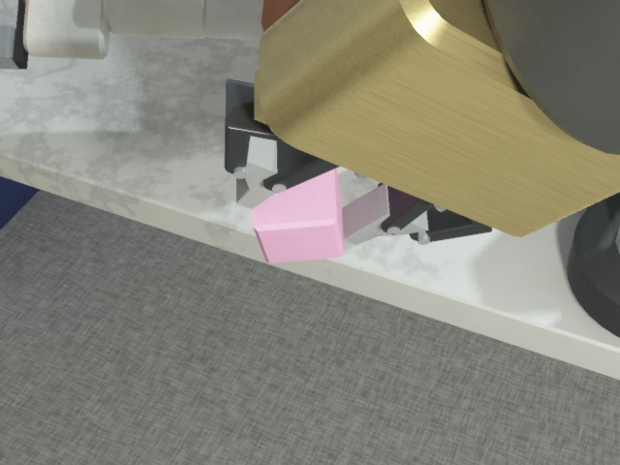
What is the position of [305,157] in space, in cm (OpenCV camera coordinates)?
(-0.1, -2.3, 29.0)

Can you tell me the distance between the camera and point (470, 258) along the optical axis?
666mm

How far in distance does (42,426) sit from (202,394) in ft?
0.937

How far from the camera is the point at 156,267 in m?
1.918

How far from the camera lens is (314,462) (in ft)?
5.217

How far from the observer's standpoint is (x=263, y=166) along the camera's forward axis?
0.293 meters

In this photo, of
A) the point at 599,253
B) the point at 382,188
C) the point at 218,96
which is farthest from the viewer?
the point at 218,96

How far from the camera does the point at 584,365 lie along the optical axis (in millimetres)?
628

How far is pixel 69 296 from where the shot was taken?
1.866 metres

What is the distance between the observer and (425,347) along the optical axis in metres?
1.761

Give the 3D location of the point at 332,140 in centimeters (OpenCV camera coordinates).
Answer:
(0.6, -2.5, 25.5)

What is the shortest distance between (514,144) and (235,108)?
0.080 meters

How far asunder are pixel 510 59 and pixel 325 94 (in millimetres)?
47

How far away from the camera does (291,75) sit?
0.810ft

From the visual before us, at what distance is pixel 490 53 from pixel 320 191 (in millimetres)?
101

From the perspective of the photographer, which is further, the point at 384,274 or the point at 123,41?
the point at 123,41

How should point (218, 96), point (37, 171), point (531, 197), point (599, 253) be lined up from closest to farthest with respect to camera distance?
1. point (531, 197)
2. point (599, 253)
3. point (37, 171)
4. point (218, 96)

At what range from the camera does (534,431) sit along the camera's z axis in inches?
64.03

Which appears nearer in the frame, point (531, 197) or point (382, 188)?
point (531, 197)

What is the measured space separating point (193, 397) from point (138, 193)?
3.364 feet

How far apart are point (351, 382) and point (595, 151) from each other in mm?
1472

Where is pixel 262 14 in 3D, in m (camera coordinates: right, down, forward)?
(-0.034, -0.154, 0.660)
